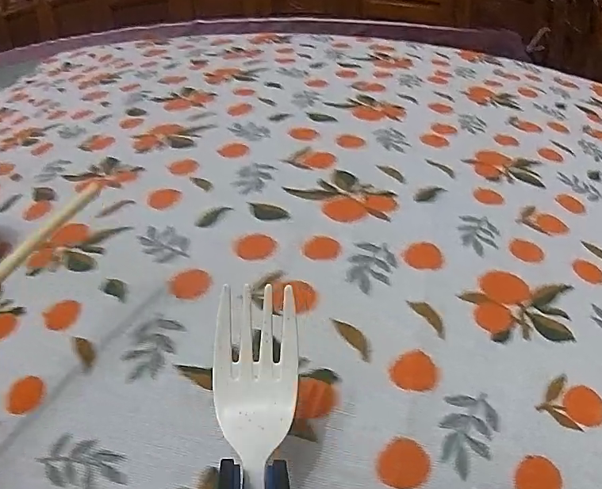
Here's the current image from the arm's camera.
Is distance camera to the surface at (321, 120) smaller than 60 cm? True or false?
True.
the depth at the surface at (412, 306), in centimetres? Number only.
22.2
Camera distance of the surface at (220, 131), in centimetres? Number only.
37.0
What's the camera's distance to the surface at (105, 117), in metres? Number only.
0.420
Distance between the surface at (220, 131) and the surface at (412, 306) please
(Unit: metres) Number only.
0.219
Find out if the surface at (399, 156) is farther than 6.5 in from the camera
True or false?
True.
